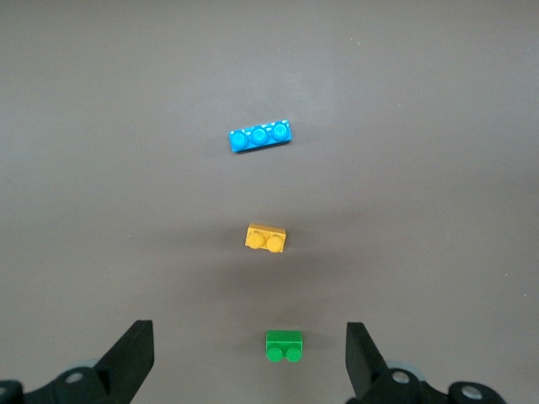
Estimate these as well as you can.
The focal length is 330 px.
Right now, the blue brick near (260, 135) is 372 millimeters from the gripper tips.
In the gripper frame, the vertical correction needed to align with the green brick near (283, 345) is 213 millimeters down.
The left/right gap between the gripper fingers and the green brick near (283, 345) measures 29 millimeters right.
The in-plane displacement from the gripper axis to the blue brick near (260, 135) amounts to 8 millimeters left and 139 millimeters up.
